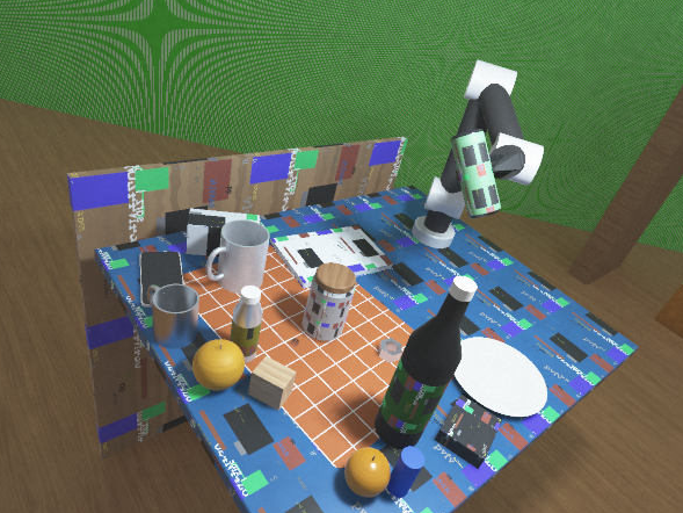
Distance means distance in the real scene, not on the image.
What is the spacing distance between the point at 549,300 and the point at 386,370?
1.704 ft

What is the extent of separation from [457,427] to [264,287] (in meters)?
0.447

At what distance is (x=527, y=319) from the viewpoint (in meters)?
1.075

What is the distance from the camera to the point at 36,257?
209.7 cm

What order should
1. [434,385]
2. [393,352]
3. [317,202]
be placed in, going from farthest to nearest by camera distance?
[317,202], [393,352], [434,385]

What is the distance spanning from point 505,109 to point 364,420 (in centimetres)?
67.3

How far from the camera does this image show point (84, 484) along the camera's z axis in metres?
1.410

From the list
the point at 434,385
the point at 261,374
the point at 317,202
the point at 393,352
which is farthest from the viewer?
the point at 317,202

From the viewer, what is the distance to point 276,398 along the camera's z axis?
2.426 ft

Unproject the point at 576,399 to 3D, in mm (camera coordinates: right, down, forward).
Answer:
(444, 270, 908)

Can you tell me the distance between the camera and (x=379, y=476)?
0.643 meters

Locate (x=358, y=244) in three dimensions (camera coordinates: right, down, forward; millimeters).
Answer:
(41, -29, 1145)

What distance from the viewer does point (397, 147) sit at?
148.1 cm

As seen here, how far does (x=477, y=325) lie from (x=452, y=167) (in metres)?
0.373

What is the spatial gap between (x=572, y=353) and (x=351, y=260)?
1.664 feet

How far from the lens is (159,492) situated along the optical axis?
1434 millimetres

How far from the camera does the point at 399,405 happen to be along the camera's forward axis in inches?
27.38

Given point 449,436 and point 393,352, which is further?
point 393,352

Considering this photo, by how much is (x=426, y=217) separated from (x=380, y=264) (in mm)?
220

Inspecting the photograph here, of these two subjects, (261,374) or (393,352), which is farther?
(393,352)

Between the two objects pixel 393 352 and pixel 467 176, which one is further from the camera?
pixel 393 352

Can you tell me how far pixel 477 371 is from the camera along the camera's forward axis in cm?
90.4

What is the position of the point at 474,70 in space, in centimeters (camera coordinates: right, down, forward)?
(28.3, -39.5, 102.8)
